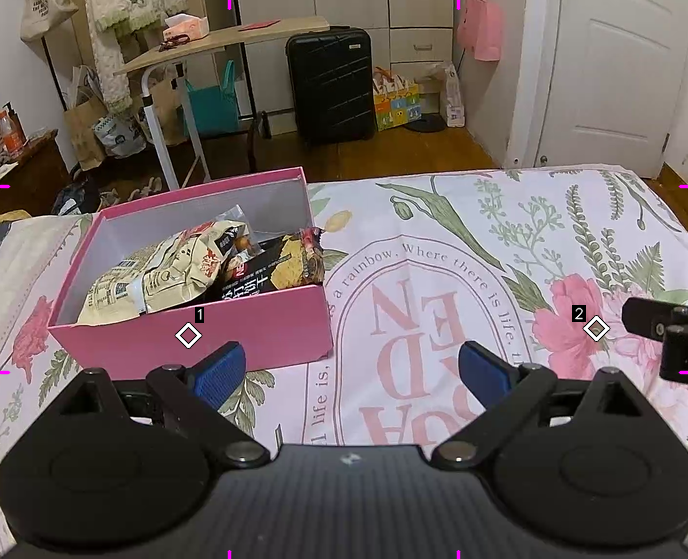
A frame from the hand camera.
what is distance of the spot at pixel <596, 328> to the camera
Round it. Maybe 34 cm.
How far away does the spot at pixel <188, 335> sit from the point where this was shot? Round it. Estimated at 31 cm.
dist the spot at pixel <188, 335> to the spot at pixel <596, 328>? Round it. Just about 43 cm.
